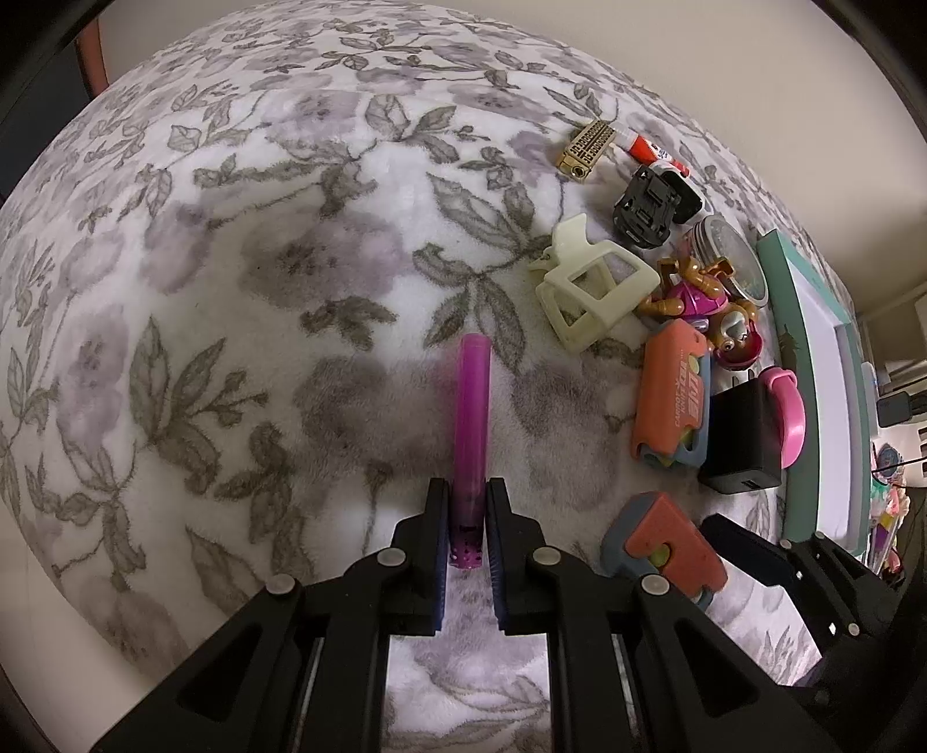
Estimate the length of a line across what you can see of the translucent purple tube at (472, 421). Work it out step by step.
Actual size ≈ 8.2 cm
Opposite edges: (464, 569), (477, 333)
Size in the image = √((477 - 464)² + (569 - 333)²) = 236 px
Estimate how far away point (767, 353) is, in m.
0.193
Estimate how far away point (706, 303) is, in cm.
14.7
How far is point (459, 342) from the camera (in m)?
0.139
